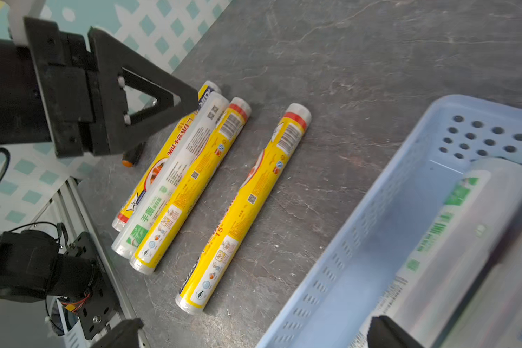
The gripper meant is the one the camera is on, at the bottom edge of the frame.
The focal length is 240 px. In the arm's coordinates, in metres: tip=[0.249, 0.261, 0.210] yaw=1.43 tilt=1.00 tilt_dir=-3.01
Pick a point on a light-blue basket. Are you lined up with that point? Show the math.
Light-blue basket: at (467, 129)
Spot straight below the gripper: (323, 336)
Offset right in the picture ≈ 0.163 m
Offset up in the picture ≈ 0.163 m
Picture right, in the arm's axes = (cos(yaw), sin(yaw)) = (cos(1.43), sin(1.43)) = (0.140, 0.990)
Picture up, in the arm's axes = (-sin(yaw), cos(yaw)) = (-0.990, 0.140)
Move = offset right · picture right + offset up · picture up = 0.163 · (0.140, 0.990) + 0.163 · (-0.990, 0.140) = (-0.139, 0.184) m
New position = tip + move = (0.249, 0.261) + (-0.139, 0.184) = (0.110, 0.445) m
Distance to move = √((-0.139)² + 0.184²) = 0.231 m
Lined up (within 0.02 m)? 0.231 ≥ 0.02, so no
